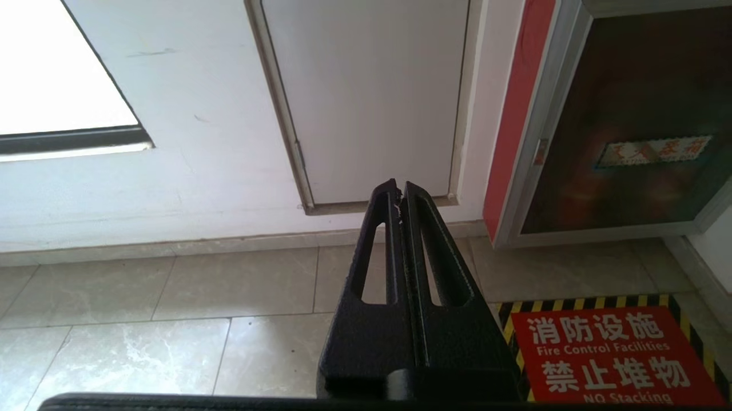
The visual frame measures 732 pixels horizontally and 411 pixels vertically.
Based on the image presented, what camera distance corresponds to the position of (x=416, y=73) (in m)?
1.05

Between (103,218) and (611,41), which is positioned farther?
(103,218)

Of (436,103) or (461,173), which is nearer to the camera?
(436,103)

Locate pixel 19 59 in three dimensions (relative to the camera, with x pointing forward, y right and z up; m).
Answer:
(1.048, -0.989, 0.411)

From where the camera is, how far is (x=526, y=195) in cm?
109.4

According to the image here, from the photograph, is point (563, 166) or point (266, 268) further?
point (266, 268)

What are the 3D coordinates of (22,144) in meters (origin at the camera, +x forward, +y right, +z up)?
(1.222, -1.149, 0.201)

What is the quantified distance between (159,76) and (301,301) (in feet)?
2.81

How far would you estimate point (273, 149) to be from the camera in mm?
1190

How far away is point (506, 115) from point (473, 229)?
541mm

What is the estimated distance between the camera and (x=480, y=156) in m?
1.23

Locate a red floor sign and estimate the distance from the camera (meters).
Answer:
(611, 354), 1.156 meters

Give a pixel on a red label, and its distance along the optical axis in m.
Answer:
(652, 151), 0.994 m

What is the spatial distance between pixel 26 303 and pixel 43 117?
2.642 ft

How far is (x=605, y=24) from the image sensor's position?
75.1cm

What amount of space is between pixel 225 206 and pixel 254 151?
30.5cm

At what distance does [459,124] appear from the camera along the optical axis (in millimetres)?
1175

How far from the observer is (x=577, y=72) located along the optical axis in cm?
82.4

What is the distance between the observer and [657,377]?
110.4 centimetres
